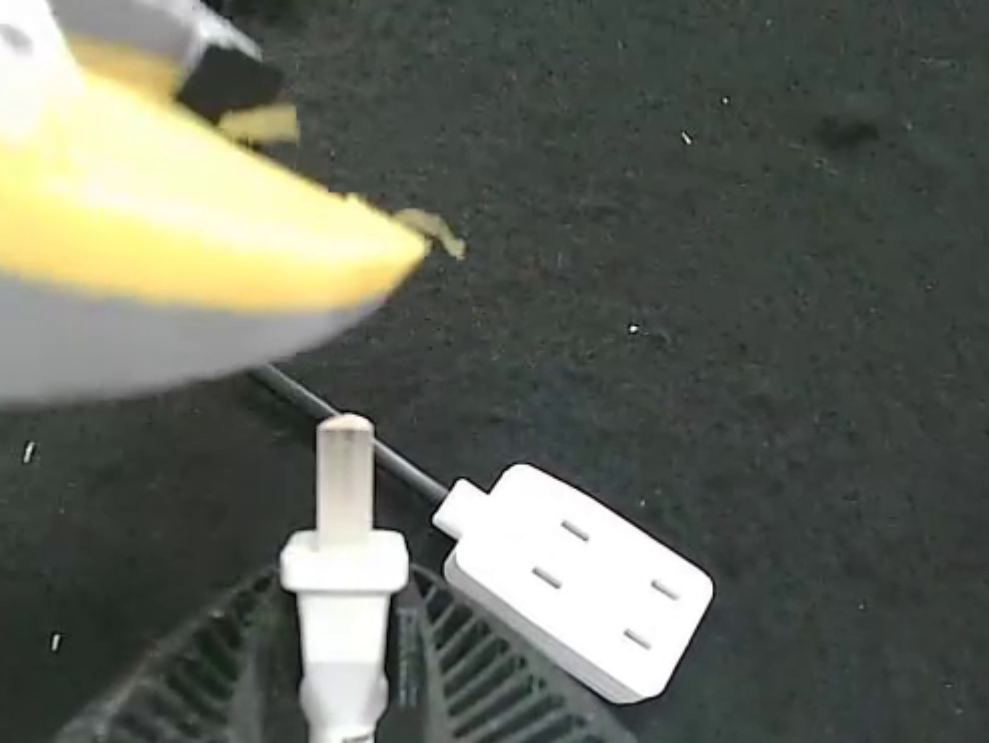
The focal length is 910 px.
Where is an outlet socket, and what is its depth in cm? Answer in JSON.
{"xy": [583, 583], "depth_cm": 18.1}
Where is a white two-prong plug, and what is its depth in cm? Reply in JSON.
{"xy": [335, 669], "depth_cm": 11.8}
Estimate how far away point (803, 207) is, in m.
0.249
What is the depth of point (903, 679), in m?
0.209
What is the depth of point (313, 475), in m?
0.197
